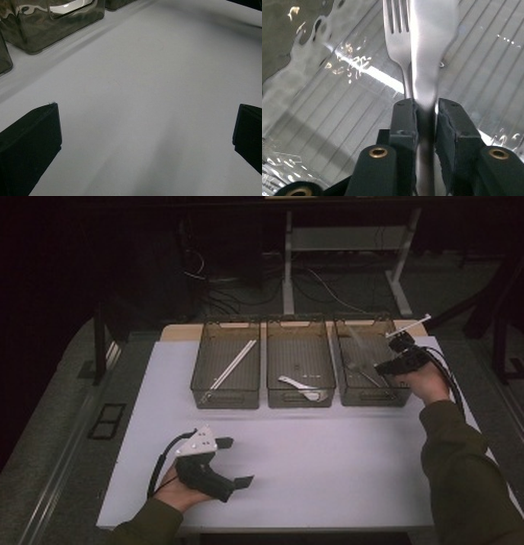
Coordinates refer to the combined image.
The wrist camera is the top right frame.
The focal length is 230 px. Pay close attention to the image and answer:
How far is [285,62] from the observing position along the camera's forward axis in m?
0.140

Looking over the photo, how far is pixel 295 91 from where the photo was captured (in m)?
0.166

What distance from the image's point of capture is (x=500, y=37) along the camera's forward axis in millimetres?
173

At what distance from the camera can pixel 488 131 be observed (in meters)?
0.152

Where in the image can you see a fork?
[398, 22]

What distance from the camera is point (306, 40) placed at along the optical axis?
14.6 centimetres

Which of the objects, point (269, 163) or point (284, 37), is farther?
point (269, 163)

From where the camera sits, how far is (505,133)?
0.496 feet

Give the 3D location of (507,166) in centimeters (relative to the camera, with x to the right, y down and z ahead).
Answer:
(3.2, 1.9, 6.1)

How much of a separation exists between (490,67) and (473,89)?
22 mm

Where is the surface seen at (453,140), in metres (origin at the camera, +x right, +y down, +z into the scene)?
(0.020, 0.014, 0.074)

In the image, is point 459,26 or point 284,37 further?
point 459,26

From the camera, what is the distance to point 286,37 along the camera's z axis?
0.131 m

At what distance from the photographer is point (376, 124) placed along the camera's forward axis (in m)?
0.159

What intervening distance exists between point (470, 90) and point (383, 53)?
0.229ft

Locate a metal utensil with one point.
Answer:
(432,32)

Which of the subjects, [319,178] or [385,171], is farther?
[319,178]

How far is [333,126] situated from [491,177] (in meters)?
0.122

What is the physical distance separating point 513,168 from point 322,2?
0.440 feet
